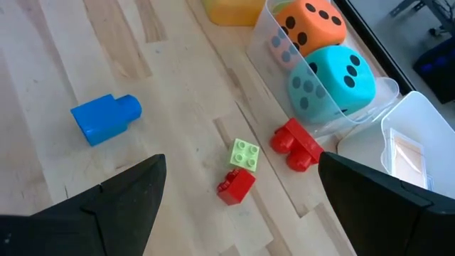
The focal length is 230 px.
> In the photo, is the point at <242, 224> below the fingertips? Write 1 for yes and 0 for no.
1
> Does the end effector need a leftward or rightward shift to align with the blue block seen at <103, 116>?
left
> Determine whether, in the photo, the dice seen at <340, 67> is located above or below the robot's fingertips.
above
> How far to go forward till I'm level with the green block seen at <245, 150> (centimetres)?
14.6 centimeters
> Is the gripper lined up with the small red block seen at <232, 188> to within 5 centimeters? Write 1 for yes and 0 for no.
0
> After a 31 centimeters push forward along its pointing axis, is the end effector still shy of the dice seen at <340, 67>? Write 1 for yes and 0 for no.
0
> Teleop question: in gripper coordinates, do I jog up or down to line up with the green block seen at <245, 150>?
down
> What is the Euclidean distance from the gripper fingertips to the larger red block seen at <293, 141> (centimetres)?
19.4 centimeters
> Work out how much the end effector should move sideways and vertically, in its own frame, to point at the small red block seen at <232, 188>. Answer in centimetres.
left 0.5 centimeters; down 8.4 centimeters
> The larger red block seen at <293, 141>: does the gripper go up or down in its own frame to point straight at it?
down
